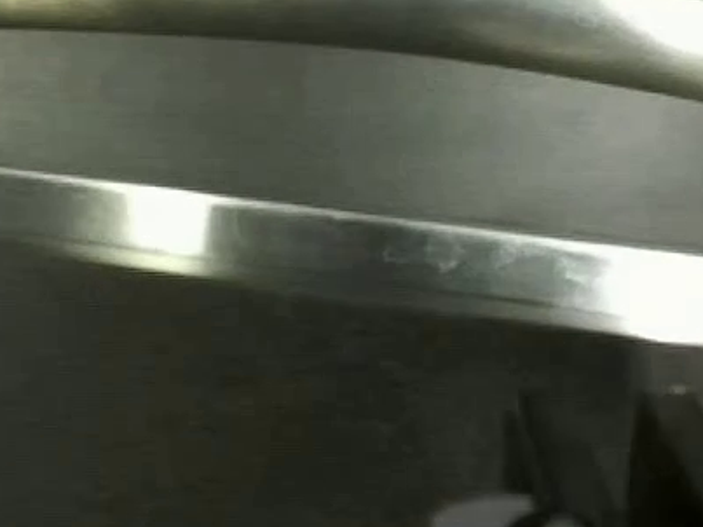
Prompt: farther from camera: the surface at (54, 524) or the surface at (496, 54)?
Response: That's the surface at (496, 54).

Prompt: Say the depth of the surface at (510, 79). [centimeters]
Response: Somewhere near 104.3cm.

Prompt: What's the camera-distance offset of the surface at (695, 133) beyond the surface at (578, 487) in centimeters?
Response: The gap is 89.9cm.

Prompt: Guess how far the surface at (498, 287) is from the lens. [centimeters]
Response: Approximately 23.8cm.

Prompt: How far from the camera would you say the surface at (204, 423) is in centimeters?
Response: 21.7cm.

